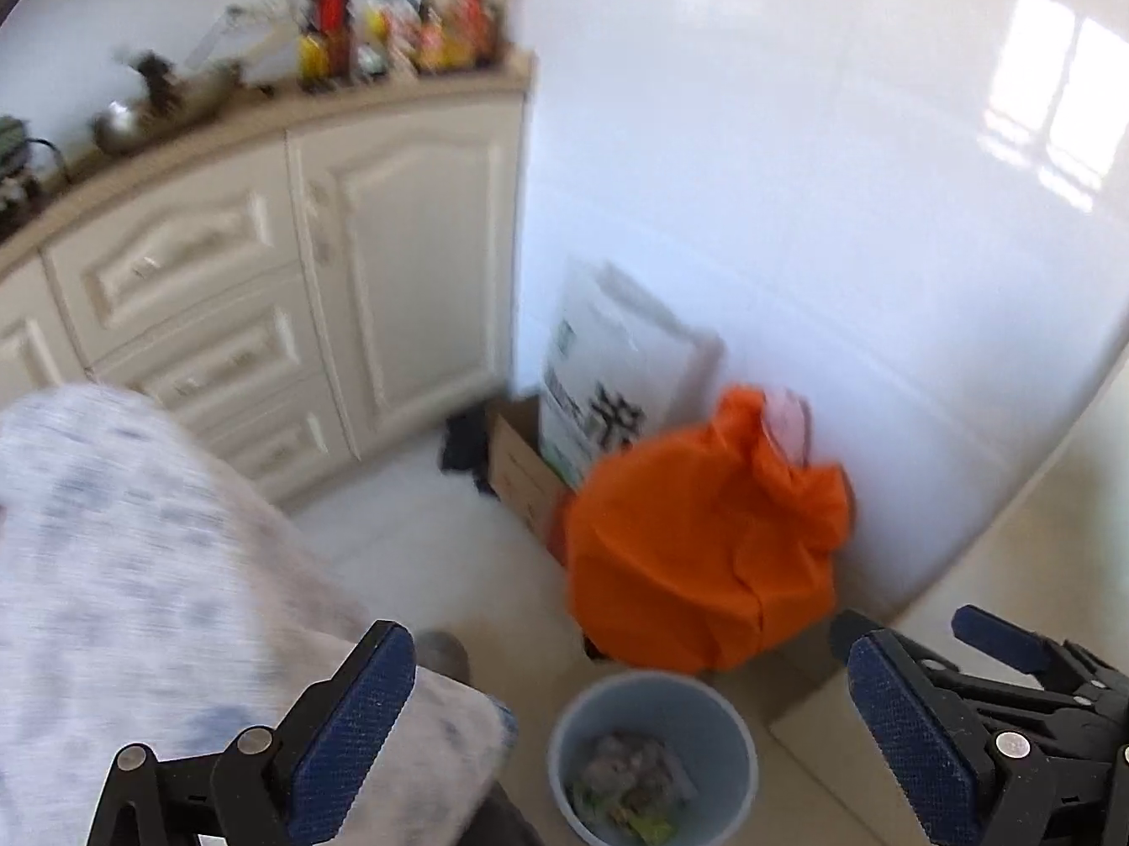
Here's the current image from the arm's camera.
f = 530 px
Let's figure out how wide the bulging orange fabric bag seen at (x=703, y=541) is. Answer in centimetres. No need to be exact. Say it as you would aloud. Thirty-eight centimetres
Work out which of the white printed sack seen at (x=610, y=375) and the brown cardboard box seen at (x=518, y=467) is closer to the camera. The white printed sack
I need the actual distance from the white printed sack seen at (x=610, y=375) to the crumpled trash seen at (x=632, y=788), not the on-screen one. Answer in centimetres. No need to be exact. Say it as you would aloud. Sixty-one centimetres
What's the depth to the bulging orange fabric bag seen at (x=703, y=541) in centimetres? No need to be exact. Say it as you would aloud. Sixty-four centimetres
